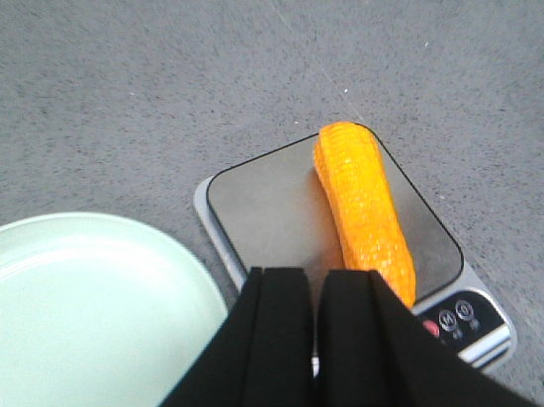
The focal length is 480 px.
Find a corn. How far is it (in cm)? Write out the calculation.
Location: (348, 161)
Edge pixels: (336, 226), (394, 208)
Size in the image = sqrt((394 - 336)^2 + (226 - 208)^2) = 61 px
Real size: about 3.6 cm
Distance from the camera = focal length * real size / size in the image = 480 * 3.6 / 61 = 28.3 cm
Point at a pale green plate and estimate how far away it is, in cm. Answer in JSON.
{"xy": [111, 309], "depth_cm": 30.5}
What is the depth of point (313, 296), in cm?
31.1
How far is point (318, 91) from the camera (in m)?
0.437
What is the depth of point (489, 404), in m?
0.067
